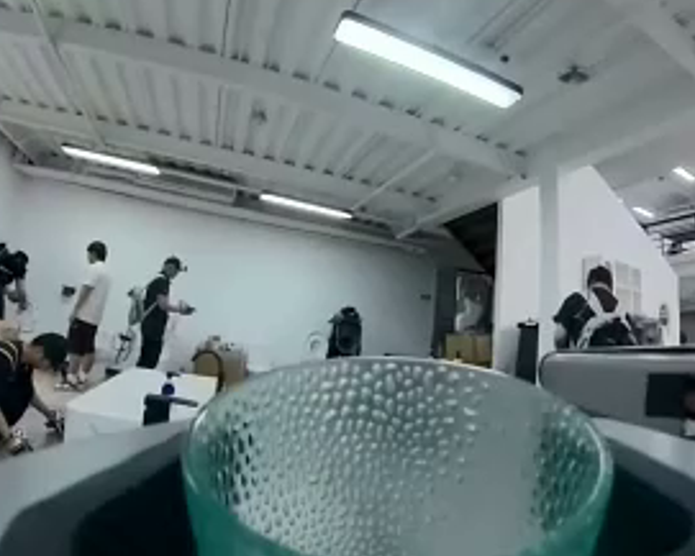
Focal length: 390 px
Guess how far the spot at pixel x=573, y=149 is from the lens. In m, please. Roughly 2.731 meters
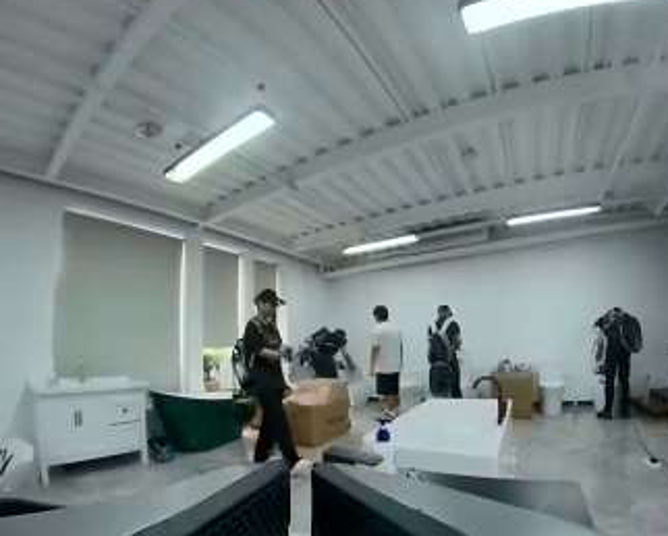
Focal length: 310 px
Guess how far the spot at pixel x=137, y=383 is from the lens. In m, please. Roughly 2.539 meters
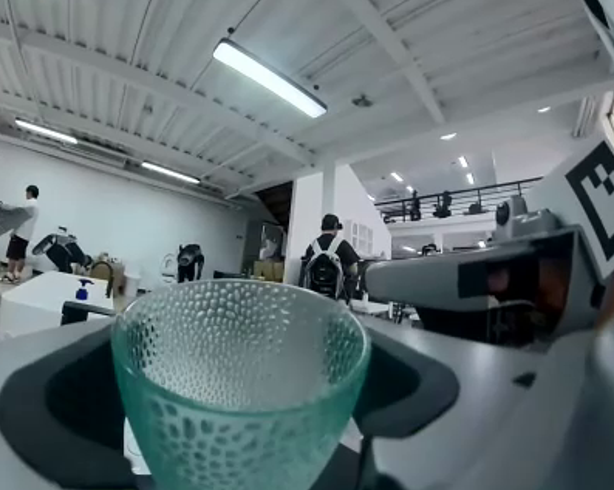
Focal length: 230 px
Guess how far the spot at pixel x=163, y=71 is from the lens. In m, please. Roughly 1.686 meters
